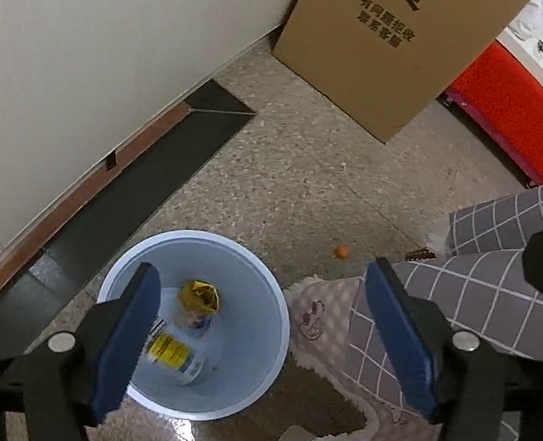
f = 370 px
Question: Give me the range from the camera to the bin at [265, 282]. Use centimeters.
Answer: 50 centimeters.

